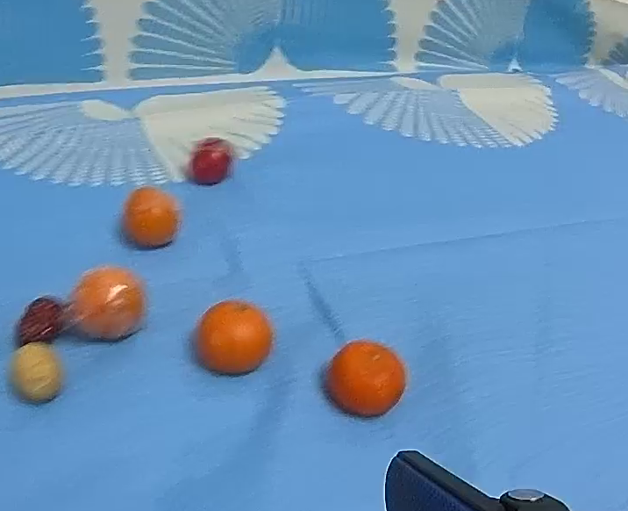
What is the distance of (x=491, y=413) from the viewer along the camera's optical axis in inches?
12.31

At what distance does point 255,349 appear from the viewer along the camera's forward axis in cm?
31.4

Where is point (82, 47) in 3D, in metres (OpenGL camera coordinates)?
(-0.199, 0.188, -0.538)

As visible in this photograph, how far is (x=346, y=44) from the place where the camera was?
0.642 m

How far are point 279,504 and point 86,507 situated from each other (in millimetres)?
80

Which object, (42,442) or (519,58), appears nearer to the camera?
(42,442)

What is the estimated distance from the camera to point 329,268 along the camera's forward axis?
392 millimetres

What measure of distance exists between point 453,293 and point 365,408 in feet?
0.381

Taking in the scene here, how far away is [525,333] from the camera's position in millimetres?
364

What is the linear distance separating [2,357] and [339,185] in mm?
263

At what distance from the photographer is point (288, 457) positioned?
0.278 meters

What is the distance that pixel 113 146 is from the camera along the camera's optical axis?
49.2cm

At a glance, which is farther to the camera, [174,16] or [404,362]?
[174,16]

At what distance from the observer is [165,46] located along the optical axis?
22.42 inches

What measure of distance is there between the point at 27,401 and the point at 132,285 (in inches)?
3.12

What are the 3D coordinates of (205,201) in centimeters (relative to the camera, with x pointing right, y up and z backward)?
(-7.2, 3.7, -43.8)

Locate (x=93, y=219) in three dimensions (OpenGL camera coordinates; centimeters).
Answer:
(-14.4, 2.4, -41.3)

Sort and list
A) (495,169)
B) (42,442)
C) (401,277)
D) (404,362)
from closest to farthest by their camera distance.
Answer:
1. (42,442)
2. (404,362)
3. (401,277)
4. (495,169)

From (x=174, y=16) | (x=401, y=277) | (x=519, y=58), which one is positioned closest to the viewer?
(x=401, y=277)

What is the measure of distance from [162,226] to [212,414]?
137mm

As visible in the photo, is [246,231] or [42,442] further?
[246,231]

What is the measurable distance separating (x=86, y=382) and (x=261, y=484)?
103mm

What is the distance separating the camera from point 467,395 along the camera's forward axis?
0.322 m
